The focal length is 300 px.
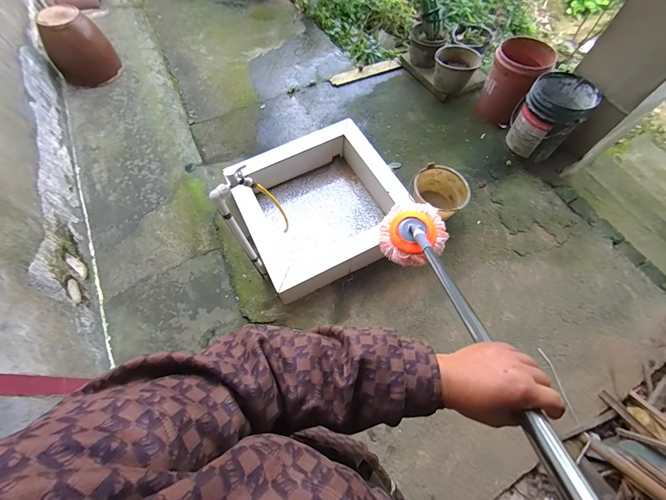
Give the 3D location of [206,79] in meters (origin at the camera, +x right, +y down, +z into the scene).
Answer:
(-0.929, -1.255, 2.197)

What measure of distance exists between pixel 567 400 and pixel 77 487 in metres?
1.57

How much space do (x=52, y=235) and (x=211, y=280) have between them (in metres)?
0.65

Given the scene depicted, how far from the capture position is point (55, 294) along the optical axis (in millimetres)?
1108

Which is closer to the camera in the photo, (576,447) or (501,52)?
(576,447)

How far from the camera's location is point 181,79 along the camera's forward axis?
2186 millimetres

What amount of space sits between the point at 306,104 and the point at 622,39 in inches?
65.65

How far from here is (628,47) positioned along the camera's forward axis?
4.557 feet

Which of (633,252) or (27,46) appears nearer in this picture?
(633,252)

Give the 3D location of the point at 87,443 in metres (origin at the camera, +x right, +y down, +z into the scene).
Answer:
(-0.131, 0.104, 0.160)

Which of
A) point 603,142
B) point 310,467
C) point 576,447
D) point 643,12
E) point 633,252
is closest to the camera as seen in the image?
point 310,467

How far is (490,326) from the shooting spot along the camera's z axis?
134.1 centimetres

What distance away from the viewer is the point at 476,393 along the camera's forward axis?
0.29 metres

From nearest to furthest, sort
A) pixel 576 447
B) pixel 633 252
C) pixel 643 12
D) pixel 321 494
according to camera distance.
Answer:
pixel 321 494 → pixel 576 447 → pixel 643 12 → pixel 633 252

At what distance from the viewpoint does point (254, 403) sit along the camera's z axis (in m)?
0.24

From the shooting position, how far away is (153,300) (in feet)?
4.45

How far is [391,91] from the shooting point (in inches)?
81.88

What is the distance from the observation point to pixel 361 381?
29.2cm

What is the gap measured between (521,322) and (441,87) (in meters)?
1.53

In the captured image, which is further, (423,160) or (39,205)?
(423,160)

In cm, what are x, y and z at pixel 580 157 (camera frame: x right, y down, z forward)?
(142.8, -53.6, 172.2)

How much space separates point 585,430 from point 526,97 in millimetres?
1614
